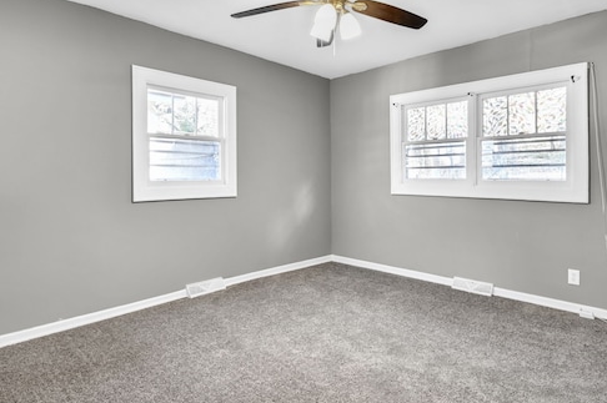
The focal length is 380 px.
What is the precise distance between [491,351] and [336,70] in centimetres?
348

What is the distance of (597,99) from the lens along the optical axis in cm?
296

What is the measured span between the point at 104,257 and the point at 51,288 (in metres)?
0.41

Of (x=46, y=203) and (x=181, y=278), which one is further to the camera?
(x=181, y=278)

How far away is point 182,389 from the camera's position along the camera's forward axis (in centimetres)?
217

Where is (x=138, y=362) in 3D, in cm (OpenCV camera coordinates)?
(-102, 100, 250)

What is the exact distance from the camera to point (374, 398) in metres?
2.05

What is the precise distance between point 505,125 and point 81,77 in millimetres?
3723

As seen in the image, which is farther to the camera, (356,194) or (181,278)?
(356,194)

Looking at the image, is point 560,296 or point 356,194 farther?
point 356,194

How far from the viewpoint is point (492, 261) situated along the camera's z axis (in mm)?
3675

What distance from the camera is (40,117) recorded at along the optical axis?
2.86 m

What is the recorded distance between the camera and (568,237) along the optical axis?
3187 millimetres

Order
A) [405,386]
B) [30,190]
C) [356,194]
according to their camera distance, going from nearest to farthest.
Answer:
1. [405,386]
2. [30,190]
3. [356,194]

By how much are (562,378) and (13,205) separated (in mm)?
3693

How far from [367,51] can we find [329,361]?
9.98 feet

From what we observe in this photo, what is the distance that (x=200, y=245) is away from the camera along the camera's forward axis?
387 cm

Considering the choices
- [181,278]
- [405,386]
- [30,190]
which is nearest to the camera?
[405,386]

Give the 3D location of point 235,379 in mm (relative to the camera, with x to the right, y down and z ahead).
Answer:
(-382, 1011, 2268)

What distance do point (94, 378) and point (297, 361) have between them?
1172 millimetres

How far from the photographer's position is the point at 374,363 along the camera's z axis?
2.42 meters

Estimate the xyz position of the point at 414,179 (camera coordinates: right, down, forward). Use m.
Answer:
(1.26, -0.26, 4.28)

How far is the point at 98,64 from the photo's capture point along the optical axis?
123 inches
